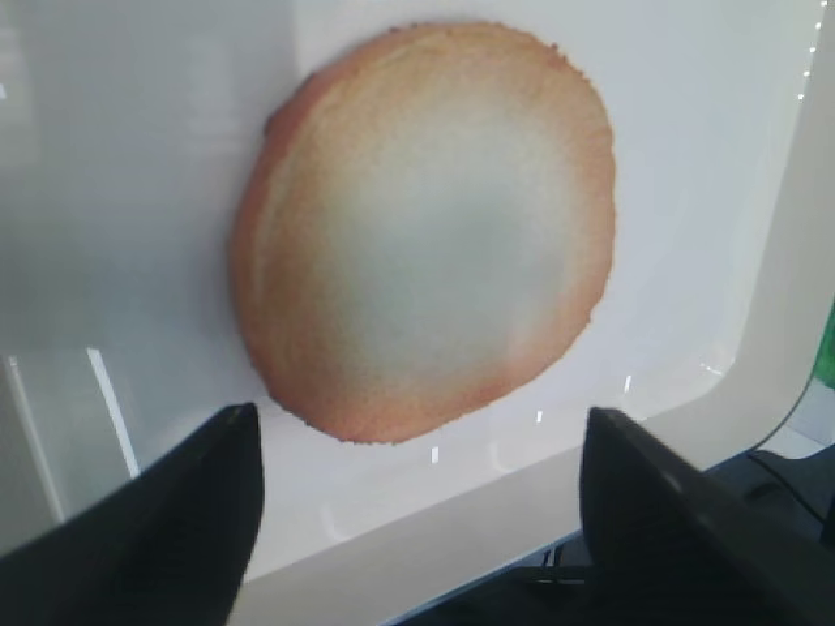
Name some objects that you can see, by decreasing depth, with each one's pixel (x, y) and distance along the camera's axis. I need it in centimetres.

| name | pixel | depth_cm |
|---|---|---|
| round bread bun | [424, 228] | 13.8 |
| white plastic tray | [129, 132] | 11.7 |

